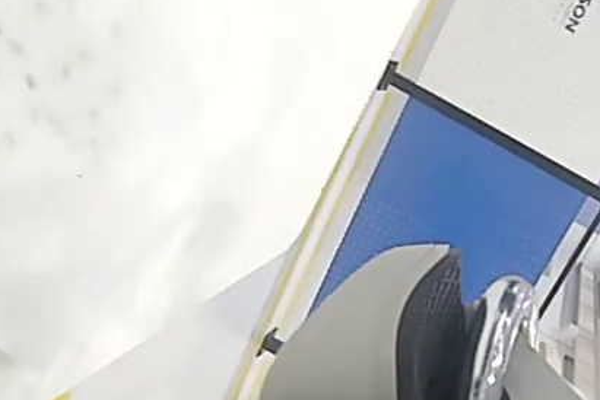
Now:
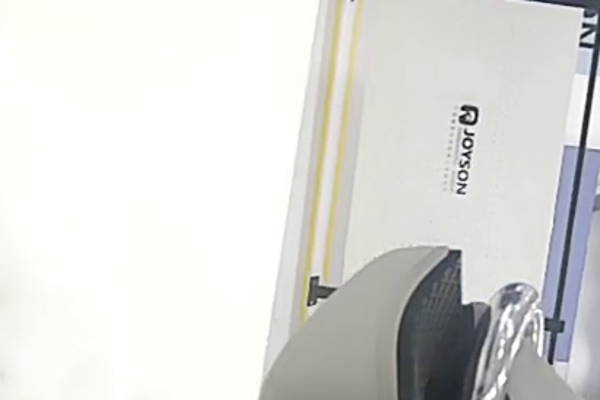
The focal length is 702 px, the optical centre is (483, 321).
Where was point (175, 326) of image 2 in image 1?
[284, 86]
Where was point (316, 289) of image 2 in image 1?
[390, 74]
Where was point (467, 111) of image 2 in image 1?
out of view
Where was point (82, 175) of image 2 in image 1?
out of view
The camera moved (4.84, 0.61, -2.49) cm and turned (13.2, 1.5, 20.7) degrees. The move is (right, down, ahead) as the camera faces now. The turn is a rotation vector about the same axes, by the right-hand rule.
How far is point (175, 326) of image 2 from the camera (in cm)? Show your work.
Match in image 1: (284, 86)
Lens distortion: small
With the camera's turn undone = (284, 86) rotated by (-13.2, -1.5, -20.7) degrees = (232, 336)
Shift in x = 232 - 175 = 57 px
Pixels from centre = 232 - 483 = -251 px
Depth = (focal length * move right - pixels from centre * move ahead) / shift = (702 * 4.84 - (-251) * (-2.49)) / 57 = (3397.68 - 624.99) / 57 = 2772.69 / 57 = 48.6 cm
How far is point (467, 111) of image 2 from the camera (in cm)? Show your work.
Match in image 1: out of view, so can't triangulate
Depth: about 307.1 cm
